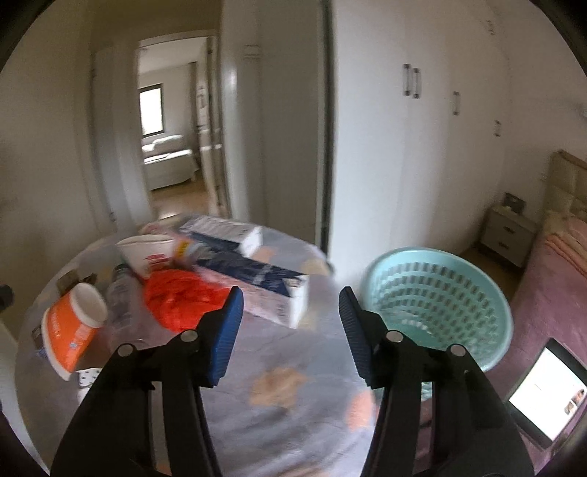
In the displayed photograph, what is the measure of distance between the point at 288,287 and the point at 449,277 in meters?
0.35

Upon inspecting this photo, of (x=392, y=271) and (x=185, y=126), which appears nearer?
(x=392, y=271)

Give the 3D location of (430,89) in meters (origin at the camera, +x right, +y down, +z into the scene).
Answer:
(0.540, -0.587, 0.621)

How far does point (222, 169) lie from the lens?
1.07 meters

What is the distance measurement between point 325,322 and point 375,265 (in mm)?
149

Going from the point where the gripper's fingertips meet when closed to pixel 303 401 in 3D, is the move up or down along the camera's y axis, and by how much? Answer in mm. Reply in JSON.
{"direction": "down", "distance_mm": 111}

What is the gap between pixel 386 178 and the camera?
0.72 meters

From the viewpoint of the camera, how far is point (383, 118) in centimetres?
59.5

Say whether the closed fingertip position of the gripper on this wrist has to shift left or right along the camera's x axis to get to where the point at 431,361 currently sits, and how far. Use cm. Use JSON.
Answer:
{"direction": "right", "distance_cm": 4.6}

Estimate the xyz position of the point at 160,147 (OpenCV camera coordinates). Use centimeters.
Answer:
(-264.9, -180.6, 367.8)

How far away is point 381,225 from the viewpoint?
81.6cm

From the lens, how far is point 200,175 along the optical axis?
11.812ft

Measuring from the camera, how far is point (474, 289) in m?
0.32

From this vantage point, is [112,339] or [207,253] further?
[207,253]

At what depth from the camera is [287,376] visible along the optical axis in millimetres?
188

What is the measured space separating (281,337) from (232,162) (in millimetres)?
981

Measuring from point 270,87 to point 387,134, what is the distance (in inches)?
21.31

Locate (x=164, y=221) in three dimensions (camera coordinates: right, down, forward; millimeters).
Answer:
(-286, -38, 444)

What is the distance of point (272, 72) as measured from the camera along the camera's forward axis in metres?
0.76

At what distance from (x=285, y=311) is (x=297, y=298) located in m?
0.02

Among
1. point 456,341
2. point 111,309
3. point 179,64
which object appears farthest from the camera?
point 179,64

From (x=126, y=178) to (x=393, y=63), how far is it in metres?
2.35

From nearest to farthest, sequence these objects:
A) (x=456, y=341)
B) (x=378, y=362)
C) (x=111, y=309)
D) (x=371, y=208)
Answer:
(x=378, y=362)
(x=111, y=309)
(x=456, y=341)
(x=371, y=208)

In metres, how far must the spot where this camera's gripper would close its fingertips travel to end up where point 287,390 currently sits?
0.12

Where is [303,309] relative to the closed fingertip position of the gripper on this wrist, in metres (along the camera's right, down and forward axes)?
(0.010, 0.044, 0.118)

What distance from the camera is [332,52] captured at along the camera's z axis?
43.4 centimetres

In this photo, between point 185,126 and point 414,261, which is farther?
point 185,126
